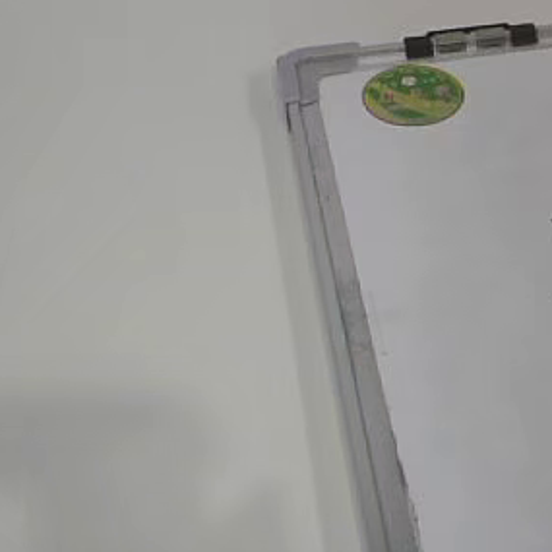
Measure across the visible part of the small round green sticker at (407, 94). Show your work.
Physical size: about 5.4 cm
Endpoints: (365, 94), (463, 94)
Apparent size = 463 - 365 = 98 px
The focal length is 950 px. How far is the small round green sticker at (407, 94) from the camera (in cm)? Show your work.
Distance from the camera = focal length * physical size / apparent size = 950 * 5.4 / 98 = 52.3 cm
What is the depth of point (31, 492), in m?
0.371
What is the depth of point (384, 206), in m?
0.466
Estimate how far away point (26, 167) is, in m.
0.484
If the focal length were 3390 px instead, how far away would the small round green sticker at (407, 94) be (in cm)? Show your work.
Distance from the camera = focal length * physical size / apparent size = 3390 * 5.4 / 98 = 186.8 cm
